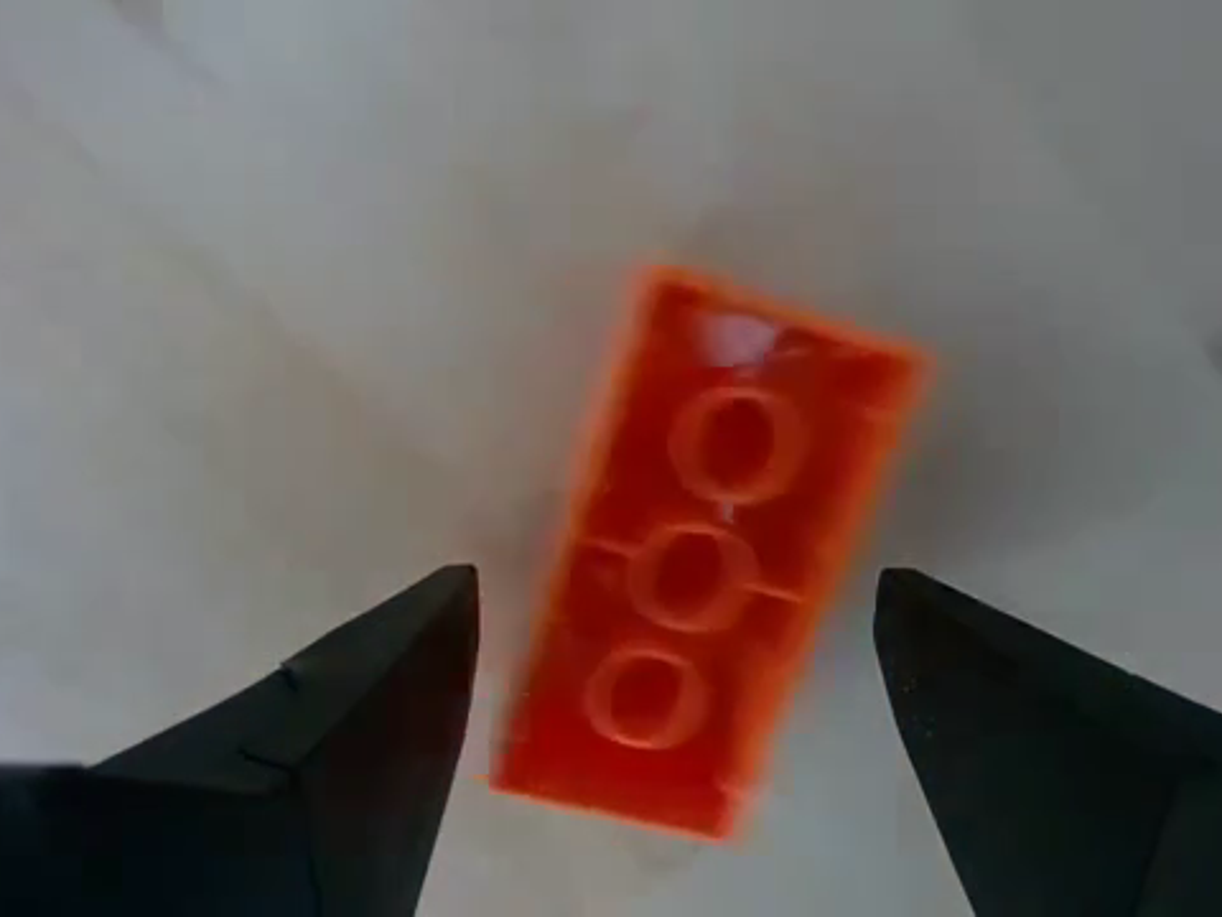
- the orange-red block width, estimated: 34 millimeters.
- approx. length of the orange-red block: 67 millimeters.
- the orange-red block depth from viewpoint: 96 millimeters.
